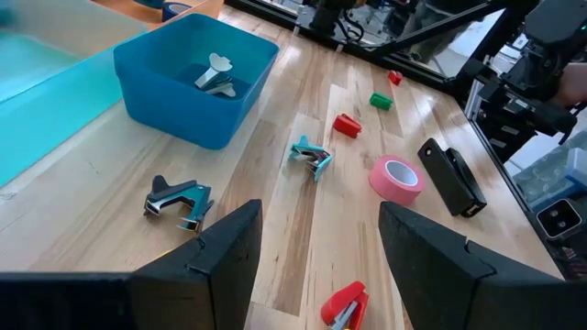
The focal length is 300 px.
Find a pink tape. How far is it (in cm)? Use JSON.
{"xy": [396, 179], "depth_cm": 35.9}
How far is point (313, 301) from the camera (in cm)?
22.9
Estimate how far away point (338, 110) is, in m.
0.477
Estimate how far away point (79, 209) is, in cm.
22.1
